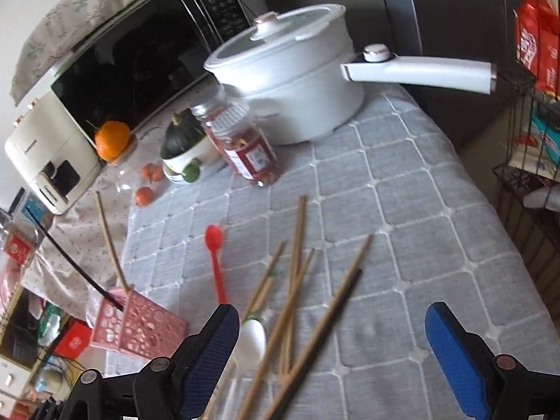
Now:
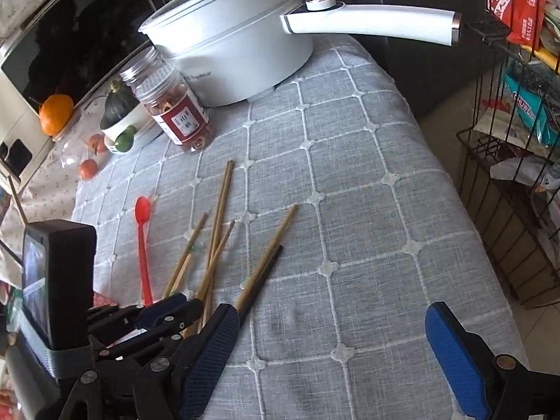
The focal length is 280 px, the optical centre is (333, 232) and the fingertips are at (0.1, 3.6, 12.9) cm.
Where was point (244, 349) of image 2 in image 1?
[329, 358]
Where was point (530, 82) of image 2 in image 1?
[554, 122]
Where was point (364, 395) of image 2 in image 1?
[437, 389]
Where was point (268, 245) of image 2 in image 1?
[348, 269]
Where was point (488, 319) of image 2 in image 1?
[531, 320]
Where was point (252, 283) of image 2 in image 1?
[335, 301]
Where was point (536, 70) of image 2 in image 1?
[558, 112]
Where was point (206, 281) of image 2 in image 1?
[290, 301]
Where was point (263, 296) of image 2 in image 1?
[345, 312]
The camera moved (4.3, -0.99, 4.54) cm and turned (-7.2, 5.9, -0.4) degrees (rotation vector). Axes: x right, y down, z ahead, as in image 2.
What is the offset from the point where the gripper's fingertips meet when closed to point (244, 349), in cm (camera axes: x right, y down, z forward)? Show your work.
In image 1: (329, 358)
Lens distortion: too large to triangulate
Estimated depth ≈ 20.7 cm
Right of the camera ≈ -7.3 cm
Down from the camera ≈ 9.6 cm
From the fingertips = (right, down, depth) − fingertips = (-7.3, 9.6, 20.7) − (0.1, 3.6, 12.9) = (-7.4, 6.0, 7.8) cm
Between the fingers? no
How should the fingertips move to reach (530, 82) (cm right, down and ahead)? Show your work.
In image 1: (554, 122)
Lens distortion: too large to triangulate
Estimated depth ≈ 19.1 cm
Right of the camera ≈ 19.0 cm
Down from the camera ≈ -14.5 cm
From the fingertips = (right, down, depth) − fingertips = (19.0, -14.5, 19.1) − (0.1, 3.6, 12.9) = (18.9, -18.1, 6.2) cm
Between the fingers? no
